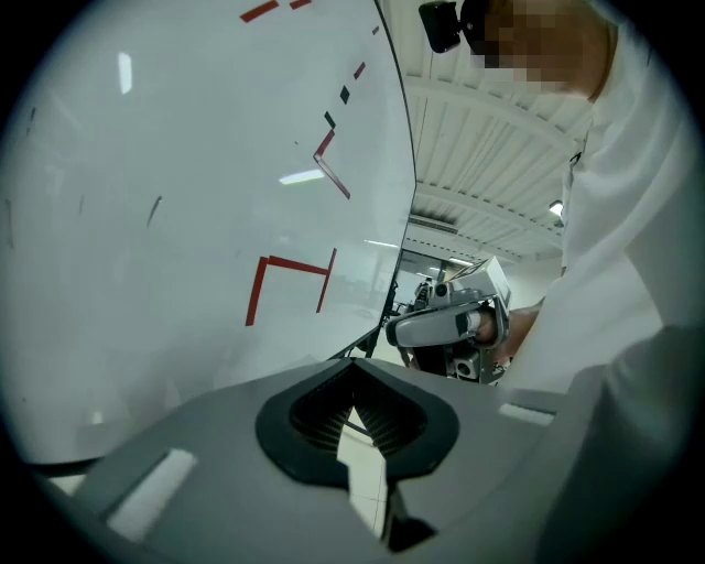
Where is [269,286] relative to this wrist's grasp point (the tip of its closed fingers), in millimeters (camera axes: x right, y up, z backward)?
(-109, 44, -75)

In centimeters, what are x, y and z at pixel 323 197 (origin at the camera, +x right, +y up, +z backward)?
(-4.5, 12.0, -22.8)

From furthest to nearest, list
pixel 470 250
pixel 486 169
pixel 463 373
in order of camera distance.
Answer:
pixel 470 250 > pixel 486 169 > pixel 463 373

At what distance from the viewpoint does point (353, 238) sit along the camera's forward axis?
0.350 m

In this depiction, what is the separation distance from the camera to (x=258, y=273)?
167mm

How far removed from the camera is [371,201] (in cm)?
38.3

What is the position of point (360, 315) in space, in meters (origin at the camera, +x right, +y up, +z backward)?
(0.022, -0.123, -0.554)

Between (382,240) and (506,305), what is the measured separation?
0.434 metres

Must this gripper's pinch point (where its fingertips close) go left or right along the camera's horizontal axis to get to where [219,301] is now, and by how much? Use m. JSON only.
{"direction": "left", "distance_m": 0.135}

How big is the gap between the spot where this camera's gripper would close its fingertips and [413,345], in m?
0.052

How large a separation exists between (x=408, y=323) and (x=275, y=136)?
0.735 ft

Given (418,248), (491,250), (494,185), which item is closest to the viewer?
(494,185)

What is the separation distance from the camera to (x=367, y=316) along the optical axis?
633 millimetres

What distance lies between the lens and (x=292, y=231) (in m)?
0.195

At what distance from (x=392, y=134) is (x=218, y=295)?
0.555 meters

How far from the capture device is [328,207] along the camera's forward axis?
9.71 inches

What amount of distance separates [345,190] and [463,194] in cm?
305.1

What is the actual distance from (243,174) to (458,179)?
113.15 inches

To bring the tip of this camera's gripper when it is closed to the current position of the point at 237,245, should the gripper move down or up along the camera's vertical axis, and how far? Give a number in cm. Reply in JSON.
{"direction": "up", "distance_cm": 8.6}

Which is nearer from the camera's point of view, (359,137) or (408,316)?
(408,316)

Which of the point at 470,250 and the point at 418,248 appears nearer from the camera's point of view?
the point at 470,250

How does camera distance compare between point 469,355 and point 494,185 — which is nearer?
point 469,355

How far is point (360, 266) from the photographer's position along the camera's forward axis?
1.419 ft

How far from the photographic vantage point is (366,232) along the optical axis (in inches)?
15.99

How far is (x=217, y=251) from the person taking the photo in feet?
0.393

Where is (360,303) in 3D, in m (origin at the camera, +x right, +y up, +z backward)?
(0.021, -0.076, -0.518)

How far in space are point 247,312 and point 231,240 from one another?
0.080m
